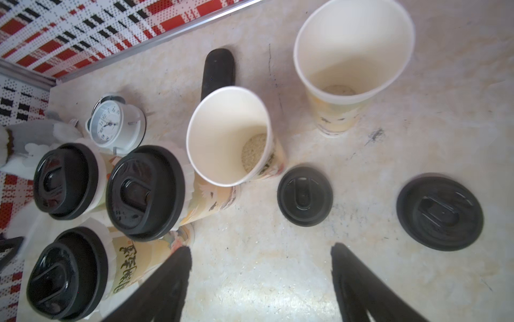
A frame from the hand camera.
(1) In the wrist image, what vertical offset does the cup at (354, 44) have from the end effector's pointing axis?
Solution: up: 102 millimeters
(2) How far must you still advance to be level with the cup at (354, 44)?
Solution: 143 millimeters
(3) Is the cup at (354, 44) leftward or rightward of the gripper?
Solution: right
